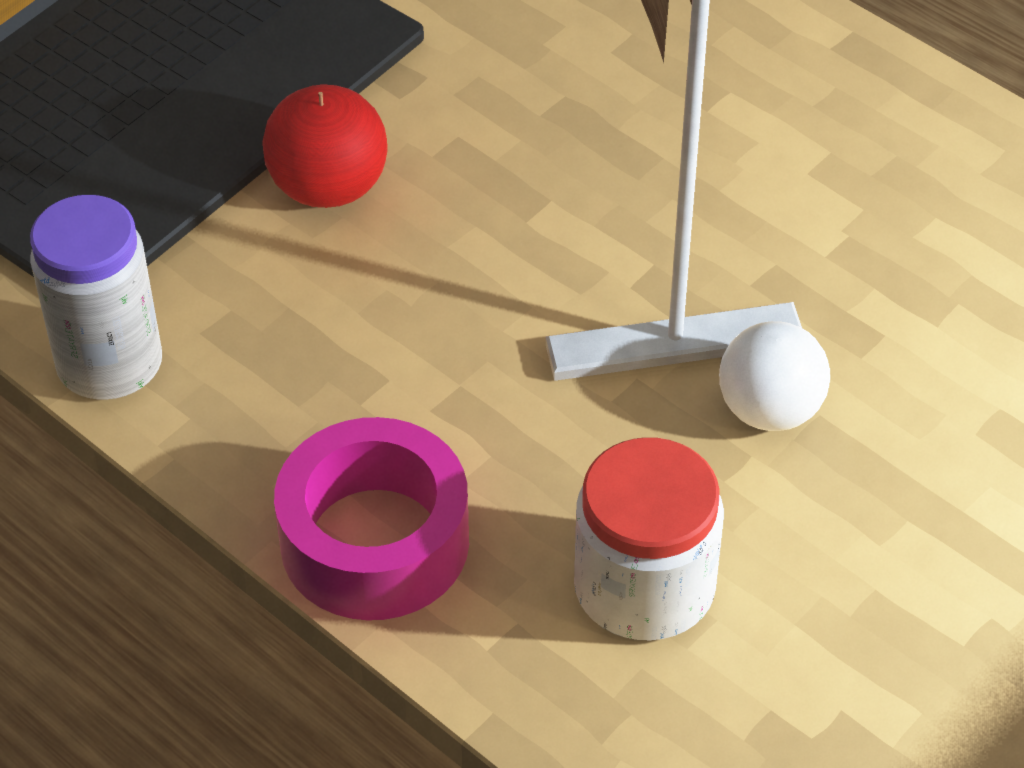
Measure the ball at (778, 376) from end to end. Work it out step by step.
True span ≈ 6.6 cm
Edges: (719, 376), (829, 376)
Span in the image = 829 - 719 = 110 px
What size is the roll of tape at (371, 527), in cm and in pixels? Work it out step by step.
True span ≈ 12.0 cm
Edges: (368, 418), (374, 619)
Span in the image = sqrt((374 - 368)^2 + (619 - 418)^2) = 201 px
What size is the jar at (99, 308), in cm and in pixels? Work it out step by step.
True span ≈ 13.1 cm
Edges: (73, 196), (120, 396)
Span in the image = sqrt((120 - 73)^2 + (396 - 196)^2) = 205 px
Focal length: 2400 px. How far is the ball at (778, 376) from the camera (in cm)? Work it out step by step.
Distance from the camera = focal length * true span / span in the image = 2400 * 6.6 / 110 = 144.0 cm
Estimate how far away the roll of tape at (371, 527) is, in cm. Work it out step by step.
Distance from the camera = focal length * true span / span in the image = 2400 * 12.0 / 201 = 143.3 cm
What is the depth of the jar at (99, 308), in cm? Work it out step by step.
Distance from the camera = focal length * true span / span in the image = 2400 * 13.1 / 205 = 153.4 cm
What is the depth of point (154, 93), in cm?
164.3
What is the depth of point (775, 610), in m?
1.389
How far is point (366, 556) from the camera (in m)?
1.355
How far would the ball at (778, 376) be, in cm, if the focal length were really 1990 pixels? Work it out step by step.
Distance from the camera = focal length * true span / span in the image = 1990 * 6.6 / 110 = 119.4 cm
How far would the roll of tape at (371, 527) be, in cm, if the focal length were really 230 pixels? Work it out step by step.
Distance from the camera = focal length * true span / span in the image = 230 * 12.0 / 201 = 13.7 cm
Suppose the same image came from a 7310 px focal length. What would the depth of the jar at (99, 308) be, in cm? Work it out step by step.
Distance from the camera = focal length * true span / span in the image = 7310 * 13.1 / 205 = 467.1 cm
